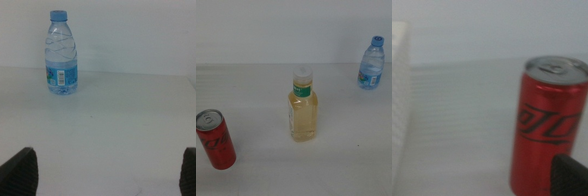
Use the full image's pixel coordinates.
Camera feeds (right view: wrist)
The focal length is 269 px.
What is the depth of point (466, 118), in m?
0.437
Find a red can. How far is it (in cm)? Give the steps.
Pixel: (550, 129)
Endpoints: (516, 122), (575, 136)
Size in the image = sqrt((575 - 516)^2 + (136 - 122)^2) = 61 px
Real size ≈ 5.2 cm
Depth = focal length * real size / size in the image = 269 * 5.2 / 61 = 22.9 cm
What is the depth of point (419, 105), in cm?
48.1
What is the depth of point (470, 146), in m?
0.379
